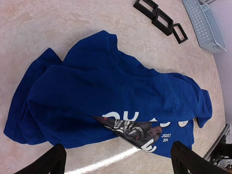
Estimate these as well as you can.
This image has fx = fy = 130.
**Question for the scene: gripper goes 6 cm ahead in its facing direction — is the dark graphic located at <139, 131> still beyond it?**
Yes.

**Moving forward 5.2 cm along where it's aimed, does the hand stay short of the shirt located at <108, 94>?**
Yes.

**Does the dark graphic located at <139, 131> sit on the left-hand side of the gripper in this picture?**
No.

